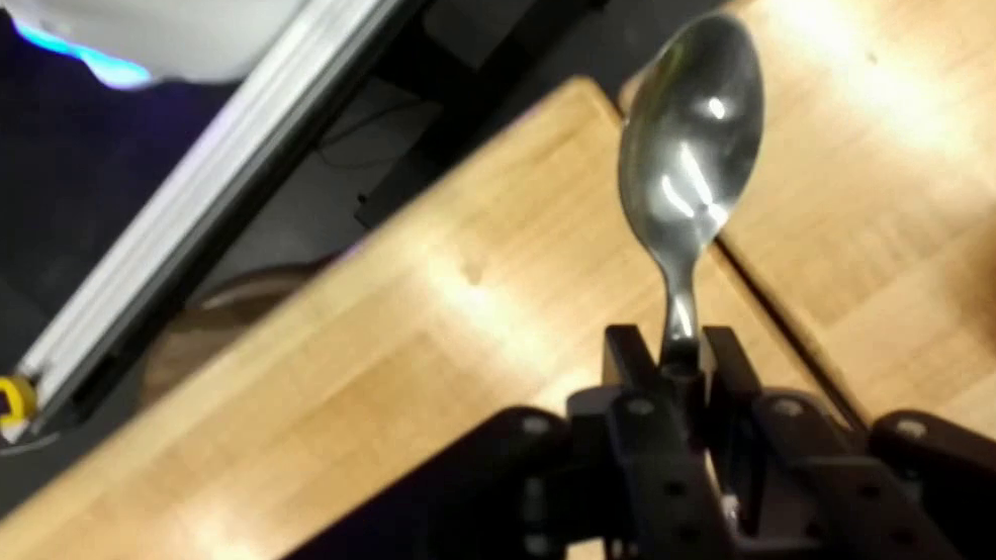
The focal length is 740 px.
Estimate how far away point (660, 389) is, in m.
0.14
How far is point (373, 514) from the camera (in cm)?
9.9
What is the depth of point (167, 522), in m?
0.34
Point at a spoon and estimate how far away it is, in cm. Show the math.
Position in the image: (693, 138)
Opposite edges: (617, 156), (739, 197)
Size in the image = √((739 - 617)² + (197 - 156)²) = 129 px
Physical size ≈ 2.8 cm
Depth = focal length × physical size / size in the image = 740 × 2.8 / 129 = 16.1 cm
